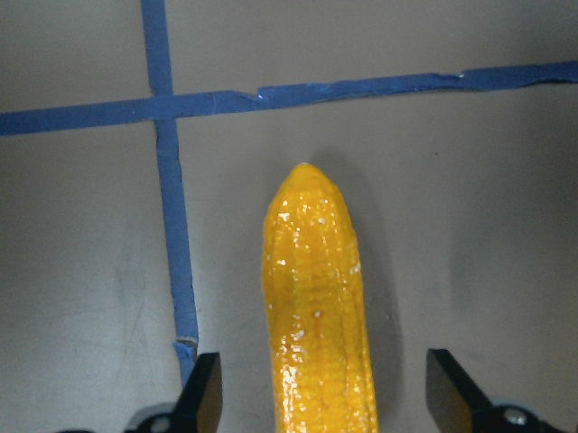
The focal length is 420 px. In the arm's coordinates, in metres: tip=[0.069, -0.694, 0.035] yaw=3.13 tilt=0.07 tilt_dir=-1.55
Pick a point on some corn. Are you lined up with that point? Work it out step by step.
Corn: pixel (316, 298)
Going straight down, the gripper lands at: (322, 370)
Gap right in the image ≈ -0.002 m
Gap up in the image ≈ 0.029 m
Image right, in the arm's axes = (cos(yaw), sin(yaw)) = (cos(3.13), sin(3.13)) = (-1.000, 0.012)
Image up, in the arm's axes = (-sin(yaw), cos(yaw)) = (-0.012, -1.000)
Move = gap right · image right + gap up · image up = -0.002 · (-1.000, 0.012) + 0.029 · (-0.012, -1.000) = (0.002, -0.029) m
New position = tip + move = (0.069, -0.694) + (0.002, -0.029) = (0.071, -0.723) m
Distance to move = √(0.002² + (-0.029)²) = 0.029 m
Lined up (within 0.02 m)? 0.029 ≥ 0.02, so no
